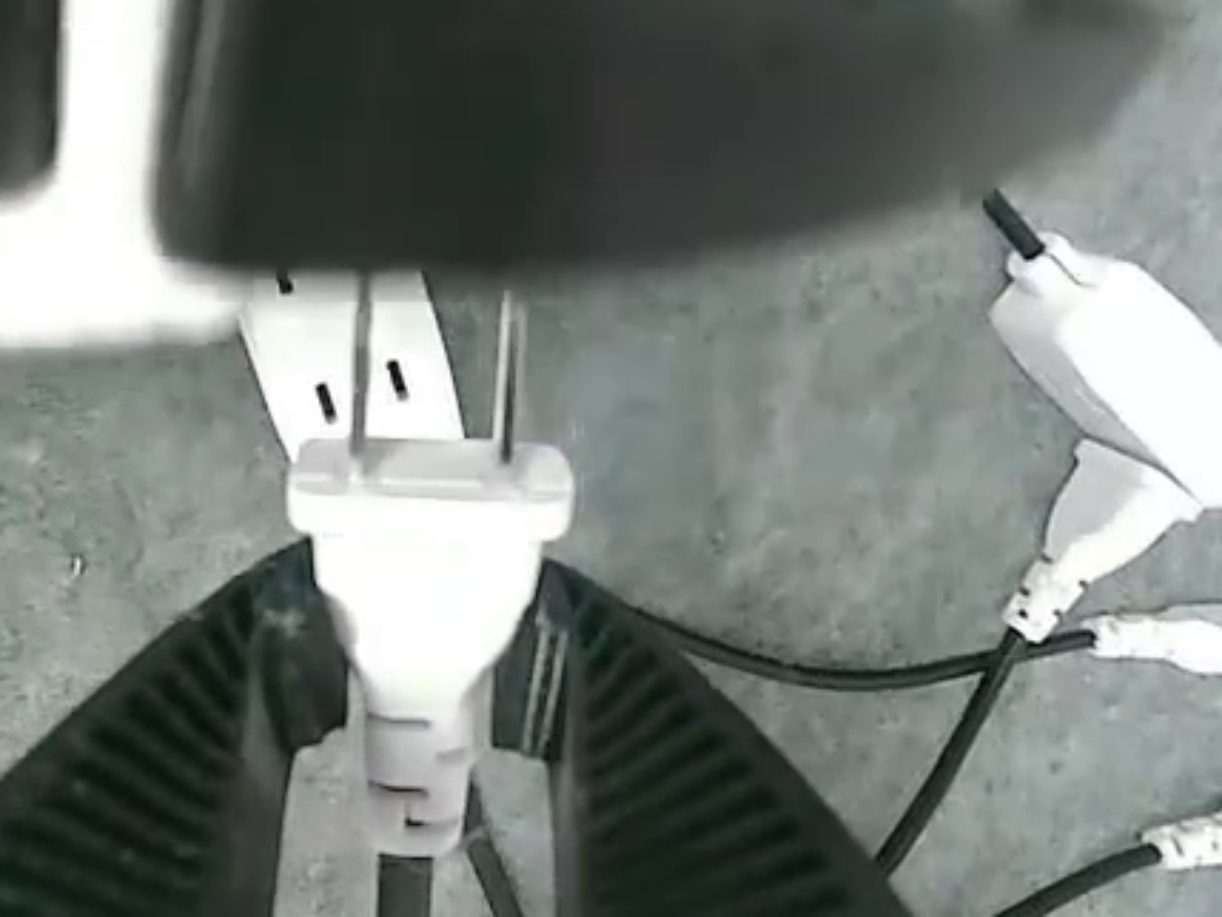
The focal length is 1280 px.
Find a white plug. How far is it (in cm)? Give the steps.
Location: (428, 533)
Edge pixels: (431, 442), (431, 855)
Size in pixels = 855 - 442 = 413 px
True size ≈ 4.1 cm
Distance from the camera = focal length × true size / size in pixels = 1280 × 4.1 / 413 = 12.7 cm
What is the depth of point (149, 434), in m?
0.219
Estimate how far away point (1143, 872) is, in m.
0.280
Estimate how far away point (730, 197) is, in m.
0.073
